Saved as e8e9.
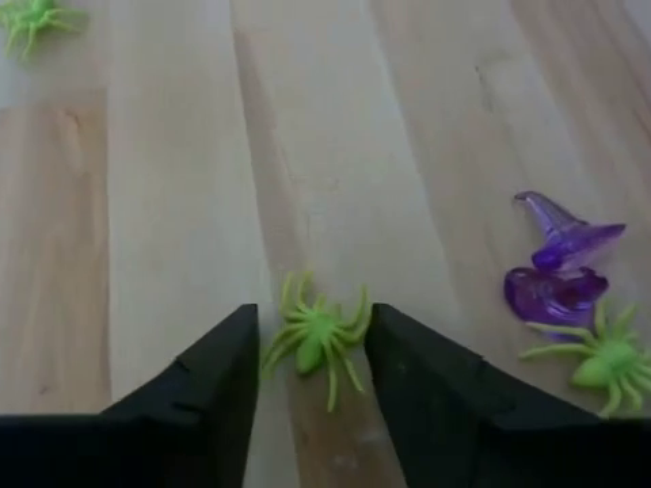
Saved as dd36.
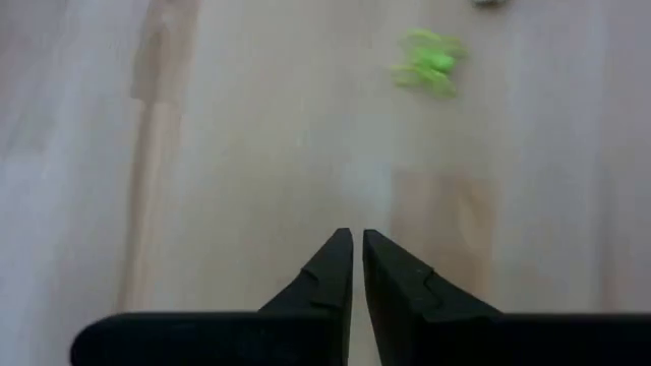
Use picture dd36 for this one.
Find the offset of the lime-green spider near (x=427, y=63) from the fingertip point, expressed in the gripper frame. right: 3.1 centimeters, up: 5.7 centimeters, forward: 4.9 centimeters
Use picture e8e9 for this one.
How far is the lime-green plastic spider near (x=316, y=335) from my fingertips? 0.7 centimeters
